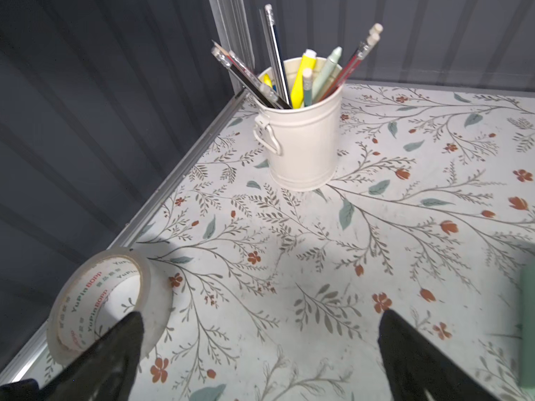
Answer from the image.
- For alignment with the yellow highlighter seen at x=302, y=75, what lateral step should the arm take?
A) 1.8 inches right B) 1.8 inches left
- A
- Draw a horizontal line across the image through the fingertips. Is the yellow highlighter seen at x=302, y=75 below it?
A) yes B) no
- B
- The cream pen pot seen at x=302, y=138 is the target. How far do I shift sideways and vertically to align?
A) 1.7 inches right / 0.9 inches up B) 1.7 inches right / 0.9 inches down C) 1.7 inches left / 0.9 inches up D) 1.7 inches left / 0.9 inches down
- A
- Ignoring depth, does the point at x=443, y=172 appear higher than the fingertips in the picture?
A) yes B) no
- A
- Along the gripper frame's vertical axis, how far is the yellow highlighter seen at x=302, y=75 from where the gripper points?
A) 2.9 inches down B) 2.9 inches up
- B
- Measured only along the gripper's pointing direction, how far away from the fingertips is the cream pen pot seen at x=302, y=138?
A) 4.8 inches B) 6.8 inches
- B
